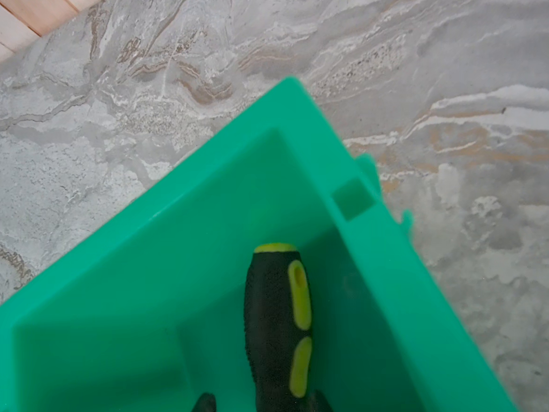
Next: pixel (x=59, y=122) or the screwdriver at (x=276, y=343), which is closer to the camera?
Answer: The screwdriver at (x=276, y=343).
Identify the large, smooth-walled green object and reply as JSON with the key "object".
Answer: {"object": "plastic bin"}
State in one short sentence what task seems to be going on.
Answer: A gripper seems to be picking up a handled tool from a bin or placing it there.
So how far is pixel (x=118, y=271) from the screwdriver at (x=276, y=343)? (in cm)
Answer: ~5.6cm.
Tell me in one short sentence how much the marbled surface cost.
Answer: I can't tell the cost of the marbled surface from a photo.
